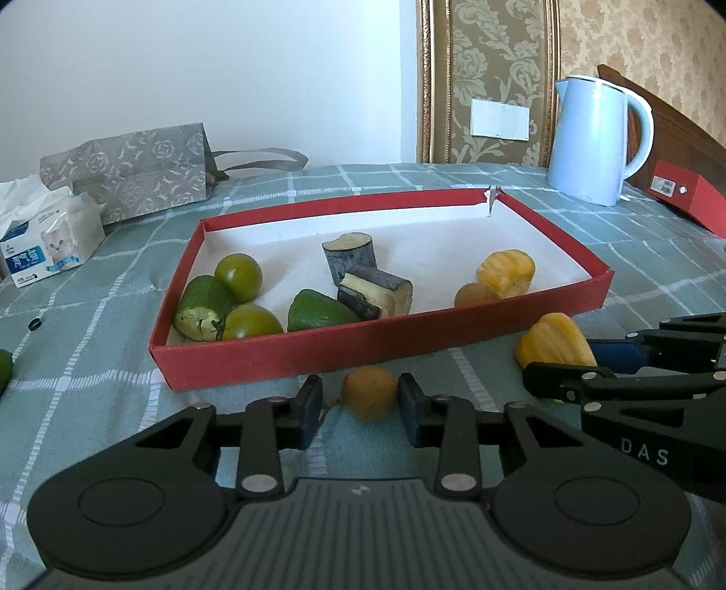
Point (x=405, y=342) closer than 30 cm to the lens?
Yes.

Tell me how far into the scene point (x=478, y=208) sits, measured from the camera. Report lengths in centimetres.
36.4 cm.

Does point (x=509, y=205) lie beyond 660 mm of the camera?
No.

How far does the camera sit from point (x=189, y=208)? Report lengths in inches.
16.9 in.

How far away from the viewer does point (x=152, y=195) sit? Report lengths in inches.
15.9 in.

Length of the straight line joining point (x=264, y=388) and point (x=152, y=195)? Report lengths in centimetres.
39.3 cm.

